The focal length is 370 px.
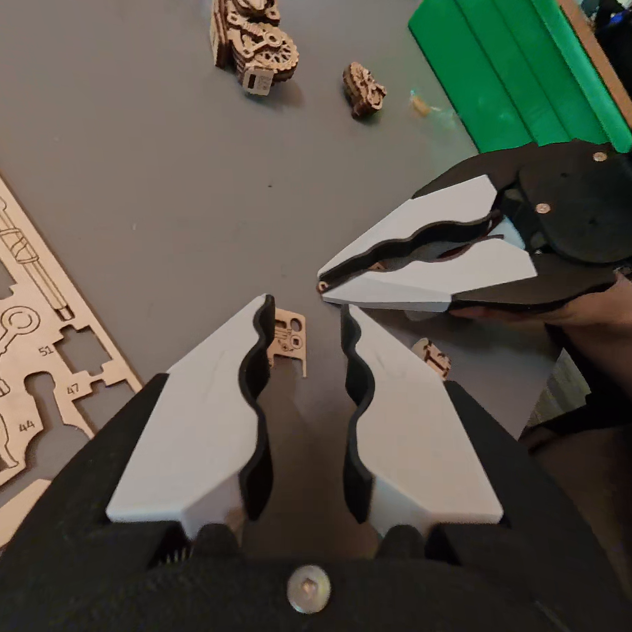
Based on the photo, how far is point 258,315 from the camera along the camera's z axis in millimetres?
122

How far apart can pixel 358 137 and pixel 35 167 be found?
8.58 inches

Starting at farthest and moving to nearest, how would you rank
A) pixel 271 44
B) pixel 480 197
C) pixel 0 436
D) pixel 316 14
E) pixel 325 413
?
1. pixel 316 14
2. pixel 271 44
3. pixel 480 197
4. pixel 325 413
5. pixel 0 436

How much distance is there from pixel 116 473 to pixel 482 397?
0.803ft

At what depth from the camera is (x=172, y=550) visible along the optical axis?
5.8 centimetres

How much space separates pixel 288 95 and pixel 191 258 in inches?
6.14

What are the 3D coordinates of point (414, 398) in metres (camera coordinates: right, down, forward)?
(0.024, 0.020, 0.087)

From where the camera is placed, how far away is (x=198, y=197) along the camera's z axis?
17.8 centimetres

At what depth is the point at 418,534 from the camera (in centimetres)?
5.8

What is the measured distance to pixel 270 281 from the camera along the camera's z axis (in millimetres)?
184

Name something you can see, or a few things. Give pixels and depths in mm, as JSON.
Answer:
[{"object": "flat square wooden plate", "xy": [290, 340], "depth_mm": 174}, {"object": "green bin", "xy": [516, 60], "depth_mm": 384}, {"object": "grey table", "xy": [105, 149], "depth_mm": 160}, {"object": "smaller assembly", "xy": [364, 90], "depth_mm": 288}, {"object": "built wooden gear model", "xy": [252, 36], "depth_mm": 221}]

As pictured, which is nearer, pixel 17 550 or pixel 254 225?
pixel 17 550

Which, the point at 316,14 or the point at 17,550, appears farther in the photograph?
the point at 316,14

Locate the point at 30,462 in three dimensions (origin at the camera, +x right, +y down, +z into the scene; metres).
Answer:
(-0.084, 0.044, 0.104)

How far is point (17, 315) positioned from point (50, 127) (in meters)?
0.082

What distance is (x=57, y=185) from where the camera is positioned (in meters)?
0.142

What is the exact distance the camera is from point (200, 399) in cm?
8.6

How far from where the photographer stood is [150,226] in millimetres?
158
